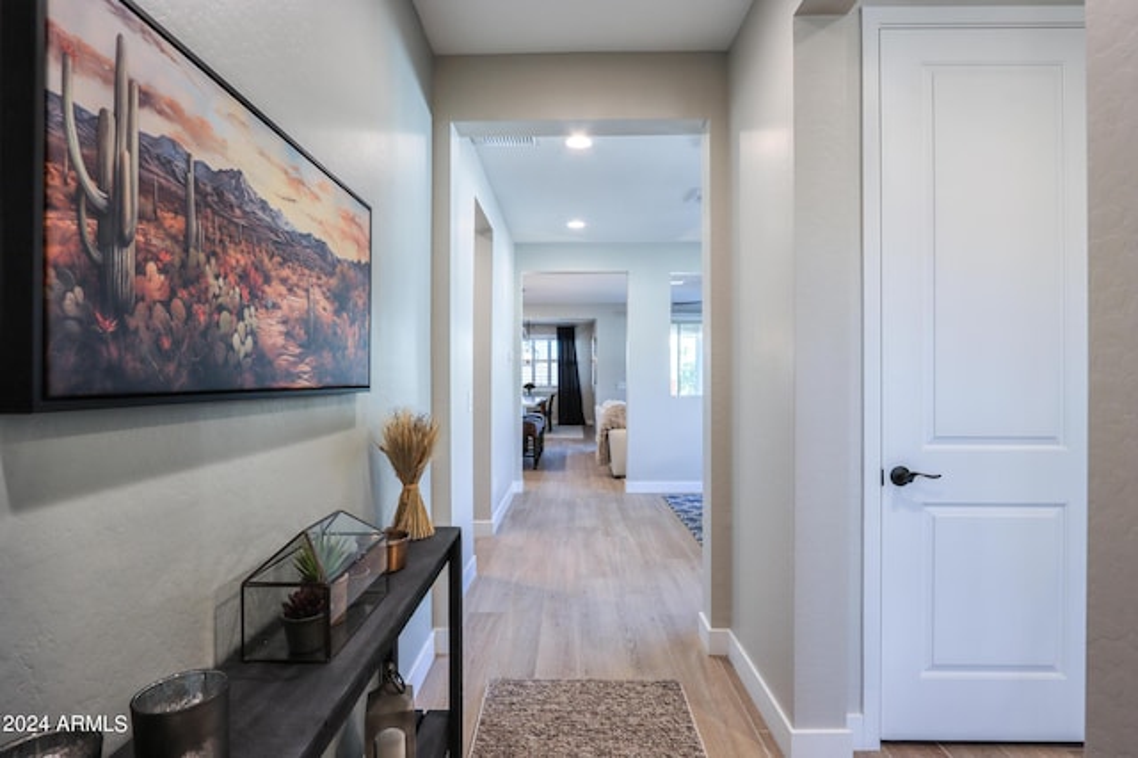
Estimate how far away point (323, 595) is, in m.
1.018
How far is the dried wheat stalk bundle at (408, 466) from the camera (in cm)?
165.5
